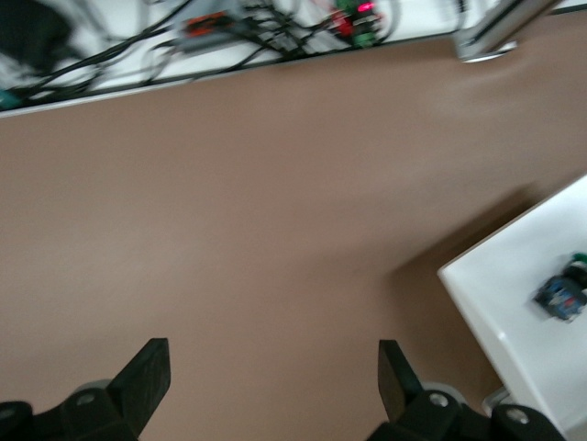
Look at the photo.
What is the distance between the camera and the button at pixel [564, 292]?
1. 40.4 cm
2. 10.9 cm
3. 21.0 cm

1

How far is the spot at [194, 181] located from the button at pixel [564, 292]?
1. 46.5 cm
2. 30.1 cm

1

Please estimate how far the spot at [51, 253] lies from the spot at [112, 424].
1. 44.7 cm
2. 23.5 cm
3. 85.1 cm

1

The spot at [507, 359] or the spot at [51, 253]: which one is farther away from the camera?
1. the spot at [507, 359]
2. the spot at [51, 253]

2

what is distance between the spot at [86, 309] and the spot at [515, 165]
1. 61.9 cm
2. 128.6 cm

1

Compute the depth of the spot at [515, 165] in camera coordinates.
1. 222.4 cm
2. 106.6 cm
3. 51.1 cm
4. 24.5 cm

3

